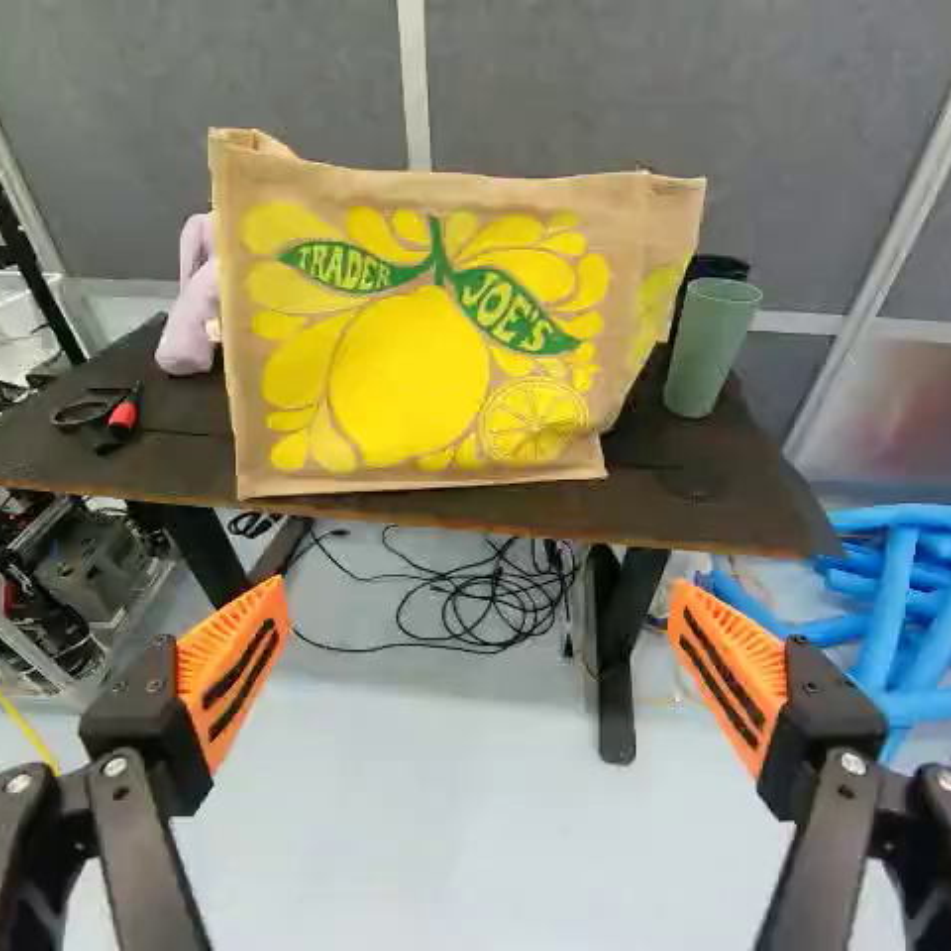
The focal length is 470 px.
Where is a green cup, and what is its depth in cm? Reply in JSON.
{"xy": [712, 345], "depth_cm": 63.0}
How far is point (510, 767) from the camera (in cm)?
91.8
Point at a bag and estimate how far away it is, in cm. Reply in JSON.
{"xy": [424, 387], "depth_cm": 51.5}
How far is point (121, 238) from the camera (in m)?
0.980
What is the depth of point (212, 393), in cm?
70.2
